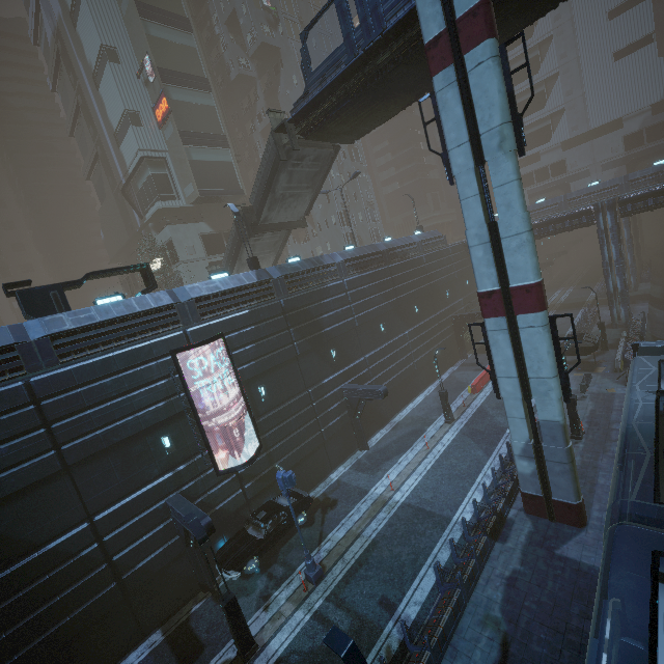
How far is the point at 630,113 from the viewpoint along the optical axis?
5394 cm

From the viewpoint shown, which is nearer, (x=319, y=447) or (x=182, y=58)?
(x=319, y=447)

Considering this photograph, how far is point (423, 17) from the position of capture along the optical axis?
11445 mm

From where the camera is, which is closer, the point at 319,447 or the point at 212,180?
the point at 319,447

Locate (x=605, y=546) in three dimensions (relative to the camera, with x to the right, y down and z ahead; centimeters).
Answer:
(1024, 802, 1243)

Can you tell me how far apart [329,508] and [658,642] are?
15.2 meters

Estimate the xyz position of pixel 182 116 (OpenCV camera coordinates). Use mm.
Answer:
(-15522, -22290, 34375)

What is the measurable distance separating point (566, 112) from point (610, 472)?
69.4m

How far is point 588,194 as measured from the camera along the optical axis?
41.2 metres

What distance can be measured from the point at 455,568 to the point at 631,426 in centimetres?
896

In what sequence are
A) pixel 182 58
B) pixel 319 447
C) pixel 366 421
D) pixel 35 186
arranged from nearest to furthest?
pixel 319 447 < pixel 366 421 < pixel 182 58 < pixel 35 186

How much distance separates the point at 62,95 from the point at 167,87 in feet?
79.4

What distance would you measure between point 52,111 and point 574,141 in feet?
361

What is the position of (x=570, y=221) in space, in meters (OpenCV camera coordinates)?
(22.75, -10.56, 31.72)

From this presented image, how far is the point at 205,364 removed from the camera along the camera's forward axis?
16.8m

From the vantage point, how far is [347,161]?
4831cm

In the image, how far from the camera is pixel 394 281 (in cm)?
2873

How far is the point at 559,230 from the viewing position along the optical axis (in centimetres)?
3269

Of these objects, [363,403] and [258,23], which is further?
[258,23]

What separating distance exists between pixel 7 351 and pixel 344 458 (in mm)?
18733

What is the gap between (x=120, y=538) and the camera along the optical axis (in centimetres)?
1371

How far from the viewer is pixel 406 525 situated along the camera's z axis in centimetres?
1606

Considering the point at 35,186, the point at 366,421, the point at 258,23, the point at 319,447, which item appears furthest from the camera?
the point at 35,186
